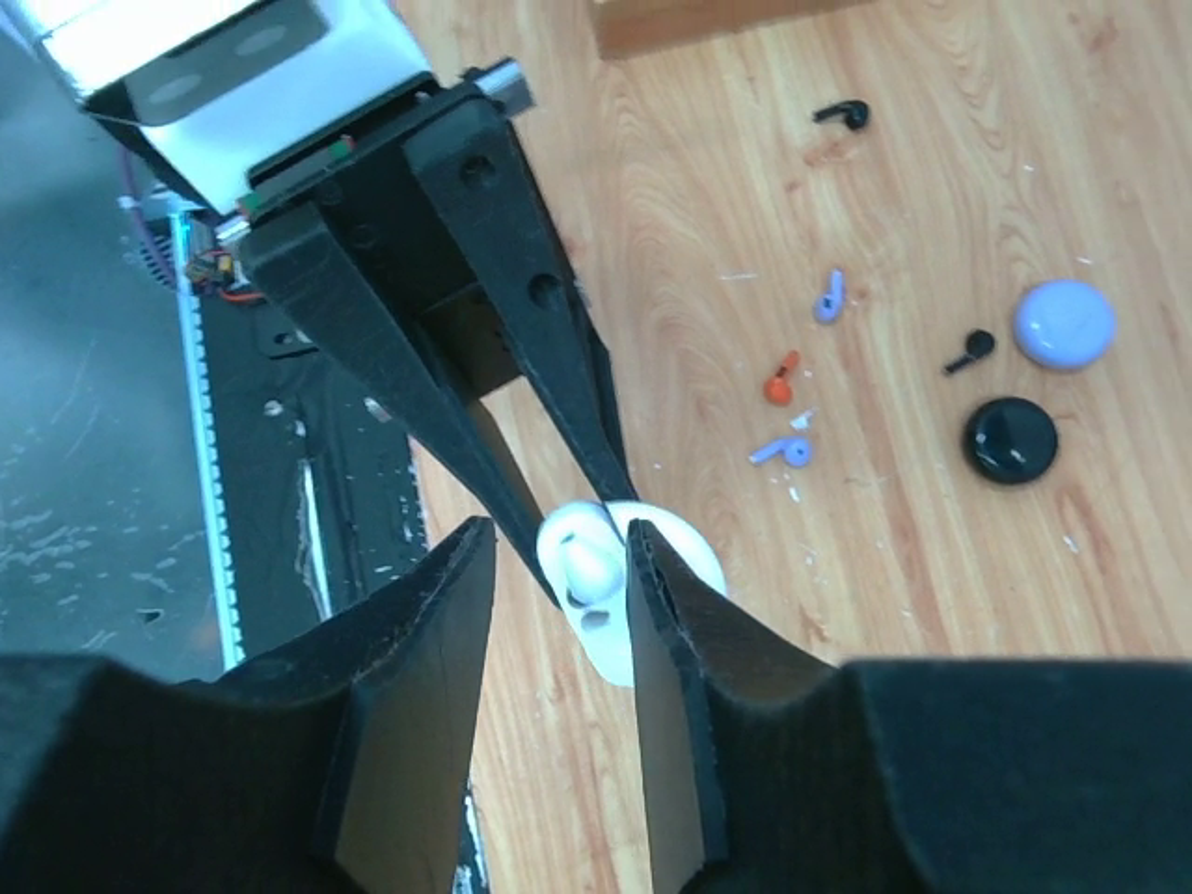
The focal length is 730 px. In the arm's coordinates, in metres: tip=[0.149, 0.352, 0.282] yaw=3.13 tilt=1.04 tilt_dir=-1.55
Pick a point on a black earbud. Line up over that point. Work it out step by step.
Black earbud: at (853, 110)
Where the gripper would land: (570, 542)
Error right in the image ~ 0.150 m
Error up in the image ~ 0.265 m
Image right, in the arm's axes = (cos(yaw), sin(yaw)) = (cos(3.13), sin(3.13)) = (-1.000, 0.012)
Image up, in the arm's axes = (-sin(yaw), cos(yaw)) = (-0.012, -1.000)
Move = error right * image right + error up * image up = 0.150 * (-1.000, 0.012) + 0.265 * (-0.012, -1.000) = (-0.153, -0.263) m
New position = tip + move = (0.149, 0.352) + (-0.153, -0.263) = (-0.004, 0.089) m
Length of the move = sqrt((-0.153)**2 + (-0.263)**2) = 0.304 m
Lined up before the move (within 0.02 m)? 0.304 >= 0.02, so no
